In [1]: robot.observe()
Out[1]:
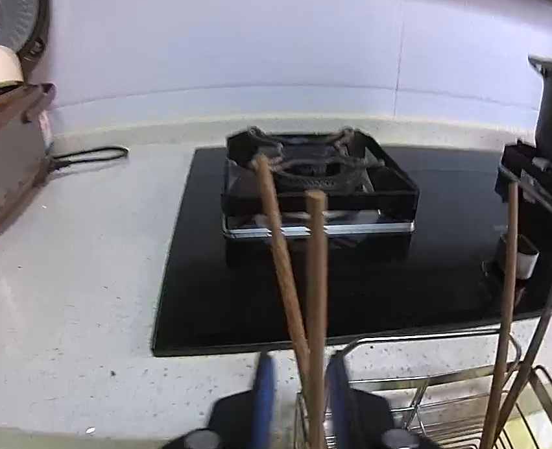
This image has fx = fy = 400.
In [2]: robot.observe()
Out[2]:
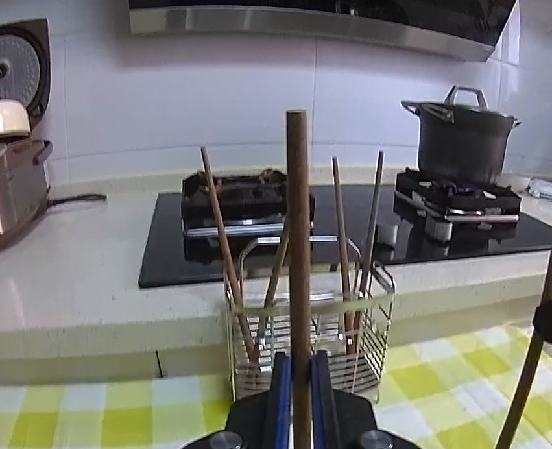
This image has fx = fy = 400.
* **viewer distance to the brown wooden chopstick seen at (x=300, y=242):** 11.1 centimetres
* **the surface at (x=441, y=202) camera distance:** 71.1 centimetres
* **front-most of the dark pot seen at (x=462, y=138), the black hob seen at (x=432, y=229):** the black hob
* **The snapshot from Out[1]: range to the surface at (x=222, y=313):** 31.8 centimetres
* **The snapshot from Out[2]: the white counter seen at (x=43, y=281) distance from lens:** 47.7 centimetres
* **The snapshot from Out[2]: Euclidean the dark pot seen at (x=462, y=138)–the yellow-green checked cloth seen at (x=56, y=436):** 79.1 centimetres
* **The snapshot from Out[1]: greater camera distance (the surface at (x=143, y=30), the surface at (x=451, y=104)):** the surface at (x=451, y=104)
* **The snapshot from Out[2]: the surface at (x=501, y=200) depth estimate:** 71.9 centimetres
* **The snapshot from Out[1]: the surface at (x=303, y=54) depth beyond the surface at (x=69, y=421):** 46.1 centimetres
